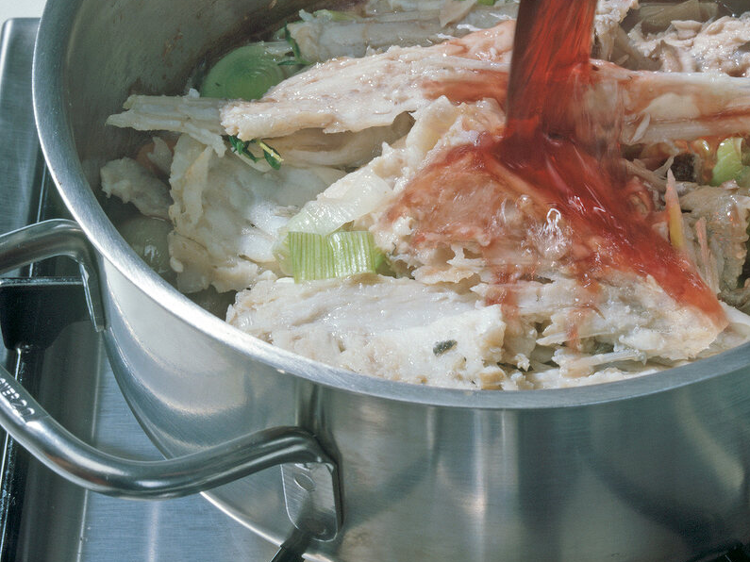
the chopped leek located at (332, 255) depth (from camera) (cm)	45.7
